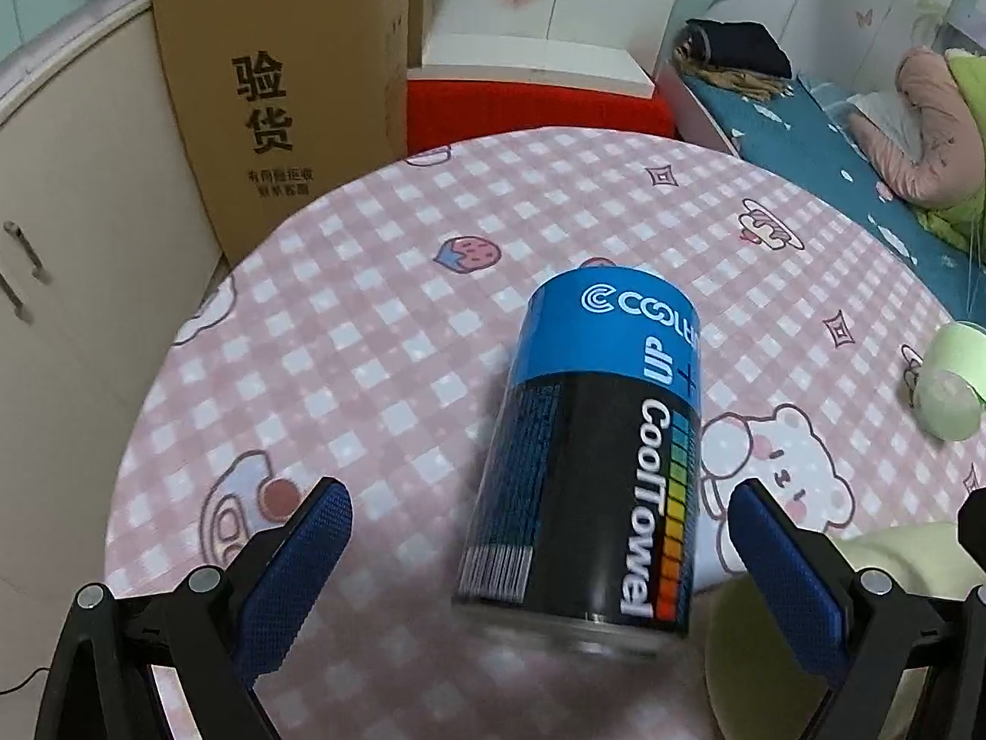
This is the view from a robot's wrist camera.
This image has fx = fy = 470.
depth of the blue-and-black can seen at (591, 459) ... 11.1 cm.
the blue-and-black can seen at (591, 459) grasp width ... 5.8 cm.
the desk seen at (354, 283) depth value ... 21.2 cm.
